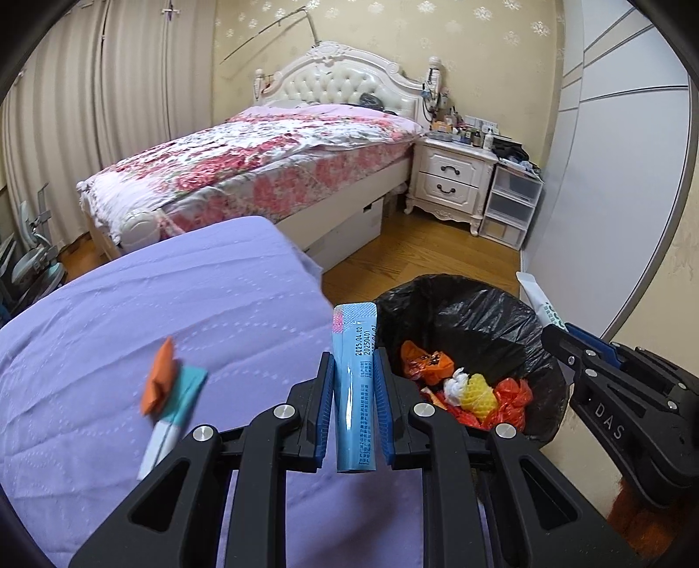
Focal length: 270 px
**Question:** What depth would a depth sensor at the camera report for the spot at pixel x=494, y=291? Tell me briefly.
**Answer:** It's roughly 36.2 centimetres from the lens.

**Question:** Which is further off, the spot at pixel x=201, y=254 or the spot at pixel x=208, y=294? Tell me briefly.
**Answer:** It's the spot at pixel x=201, y=254.

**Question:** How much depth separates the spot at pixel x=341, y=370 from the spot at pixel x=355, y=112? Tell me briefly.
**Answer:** Depth difference is 132.3 centimetres.

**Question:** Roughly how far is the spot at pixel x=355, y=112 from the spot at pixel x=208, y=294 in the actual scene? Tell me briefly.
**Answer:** Around 169.1 centimetres.

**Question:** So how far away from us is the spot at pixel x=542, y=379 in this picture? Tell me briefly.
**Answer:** Depth: 27.6 centimetres.

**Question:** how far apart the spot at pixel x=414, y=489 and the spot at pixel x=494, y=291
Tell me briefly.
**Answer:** Best guess: 32.4 centimetres.

